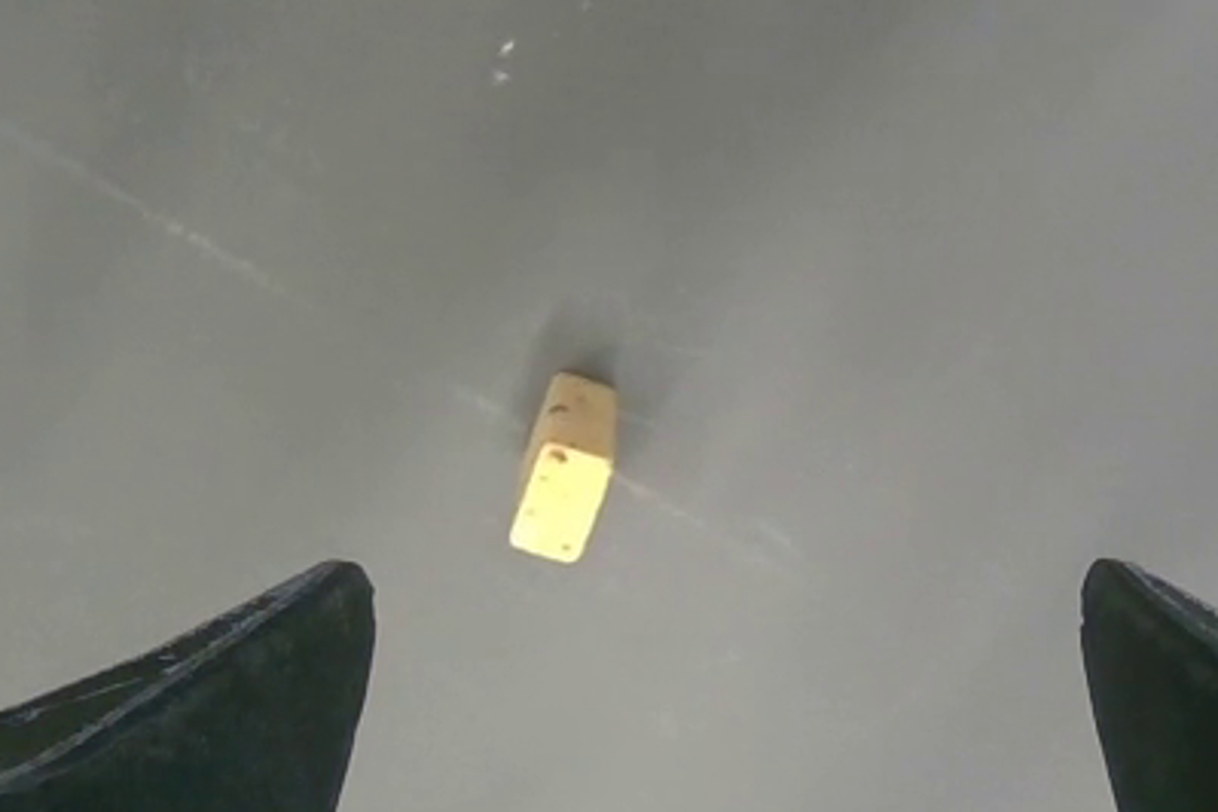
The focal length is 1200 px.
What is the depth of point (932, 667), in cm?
27.3
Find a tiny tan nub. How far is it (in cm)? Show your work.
Pixel: (575, 444)
Edges: (525, 458), (608, 479)
Span in pixels = √((608 − 525)² + (479 − 458)²) = 86 px
True span ≈ 1.5 cm
Depth = focal length × true span / span in pixels = 1200 × 1.5 / 86 = 20.9 cm
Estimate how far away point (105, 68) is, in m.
0.202
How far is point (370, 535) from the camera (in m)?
0.246
